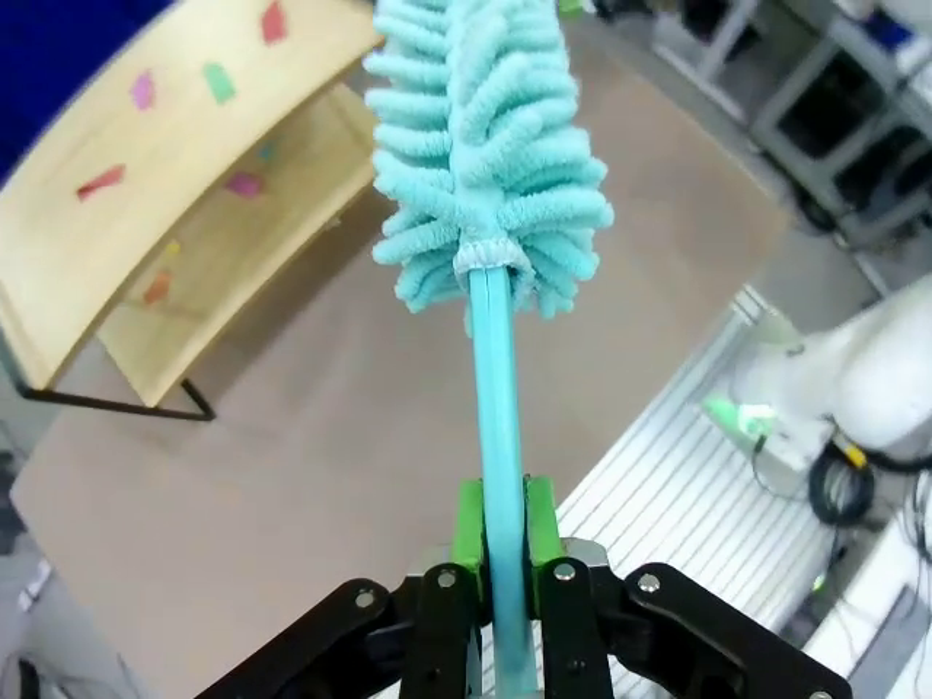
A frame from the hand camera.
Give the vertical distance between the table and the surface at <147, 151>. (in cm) 34.5 cm
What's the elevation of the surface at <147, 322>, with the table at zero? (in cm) 16.2 cm
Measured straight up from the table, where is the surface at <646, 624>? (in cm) 56.0 cm
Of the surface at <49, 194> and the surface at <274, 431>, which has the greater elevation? the surface at <49, 194>
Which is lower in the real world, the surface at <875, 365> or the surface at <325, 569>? the surface at <325, 569>
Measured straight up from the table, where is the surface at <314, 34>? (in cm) 34.8 cm
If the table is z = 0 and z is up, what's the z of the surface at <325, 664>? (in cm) 56.1 cm
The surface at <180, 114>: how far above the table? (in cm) 34.6 cm
